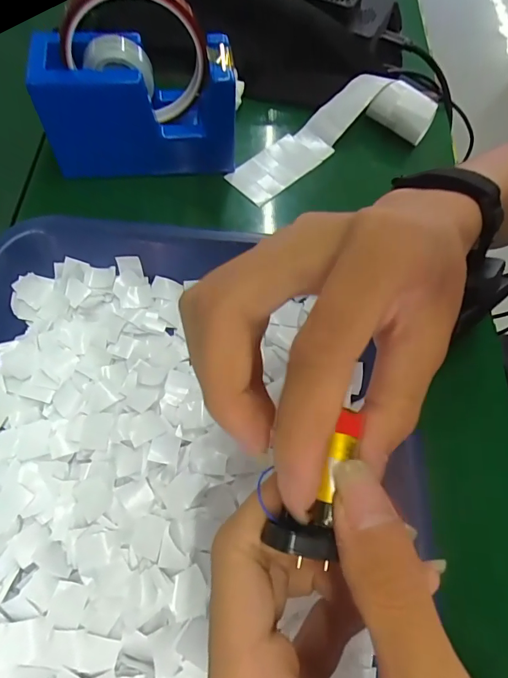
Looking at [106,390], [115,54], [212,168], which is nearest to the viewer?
[106,390]

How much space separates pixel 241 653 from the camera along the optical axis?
99mm

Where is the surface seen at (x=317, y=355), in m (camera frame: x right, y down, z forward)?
(0.017, 0.004, 0.109)

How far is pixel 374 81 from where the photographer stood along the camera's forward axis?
13.41 inches

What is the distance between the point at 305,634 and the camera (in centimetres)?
14.0

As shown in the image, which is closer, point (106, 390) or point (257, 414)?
point (257, 414)

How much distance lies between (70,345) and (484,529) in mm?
267

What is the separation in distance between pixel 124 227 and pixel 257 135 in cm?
16.1

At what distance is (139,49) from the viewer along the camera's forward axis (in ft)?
0.858

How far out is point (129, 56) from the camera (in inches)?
10.16

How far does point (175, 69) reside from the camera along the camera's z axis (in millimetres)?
355

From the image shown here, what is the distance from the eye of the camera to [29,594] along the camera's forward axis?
0.599ft

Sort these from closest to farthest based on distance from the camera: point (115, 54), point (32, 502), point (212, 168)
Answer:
point (32, 502) < point (115, 54) < point (212, 168)

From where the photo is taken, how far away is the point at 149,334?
25.5cm

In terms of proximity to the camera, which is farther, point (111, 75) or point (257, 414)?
point (111, 75)

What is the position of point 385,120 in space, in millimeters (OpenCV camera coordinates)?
(110, -183, 341)

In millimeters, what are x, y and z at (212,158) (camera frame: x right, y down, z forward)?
(-31, -137, 308)

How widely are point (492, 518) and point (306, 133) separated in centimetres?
31.0

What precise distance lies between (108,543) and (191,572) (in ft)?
0.140

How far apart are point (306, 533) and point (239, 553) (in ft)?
0.067

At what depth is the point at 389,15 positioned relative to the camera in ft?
1.263

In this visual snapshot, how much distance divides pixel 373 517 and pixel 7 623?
0.174 meters

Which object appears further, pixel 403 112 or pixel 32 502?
pixel 403 112
